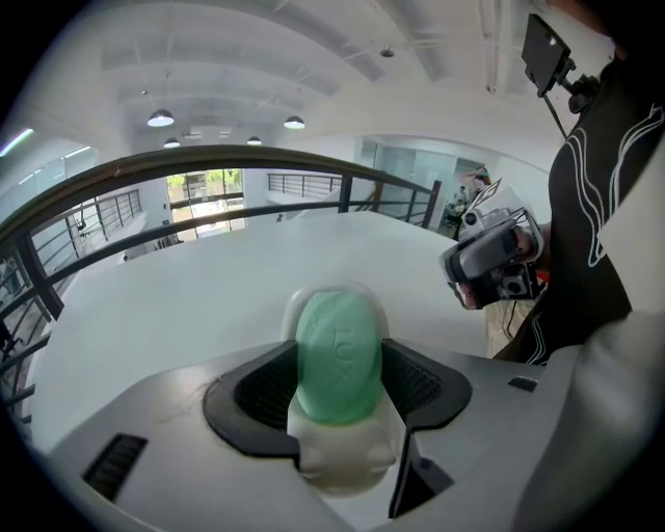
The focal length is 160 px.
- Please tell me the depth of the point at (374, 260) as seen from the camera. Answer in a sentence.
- That's 40.5 cm.
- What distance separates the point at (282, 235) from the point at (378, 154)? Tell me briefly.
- Close to 674.4 cm.
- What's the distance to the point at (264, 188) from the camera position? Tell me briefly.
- Looks like 760.4 cm.
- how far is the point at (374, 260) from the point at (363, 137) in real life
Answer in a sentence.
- I'd say 576.9 cm.
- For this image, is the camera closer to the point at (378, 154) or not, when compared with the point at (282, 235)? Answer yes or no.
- No
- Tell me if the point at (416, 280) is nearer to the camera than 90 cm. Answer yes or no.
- Yes
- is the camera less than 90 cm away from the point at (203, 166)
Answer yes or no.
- Yes
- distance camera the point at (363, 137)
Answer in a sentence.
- It's about 432.0 cm away.
